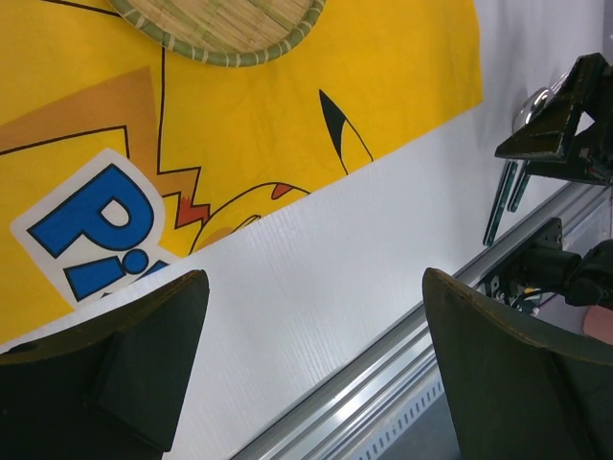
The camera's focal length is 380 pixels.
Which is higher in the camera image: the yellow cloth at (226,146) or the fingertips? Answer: the yellow cloth at (226,146)
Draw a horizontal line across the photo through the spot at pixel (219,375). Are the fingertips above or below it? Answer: above
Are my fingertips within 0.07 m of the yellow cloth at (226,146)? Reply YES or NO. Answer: NO
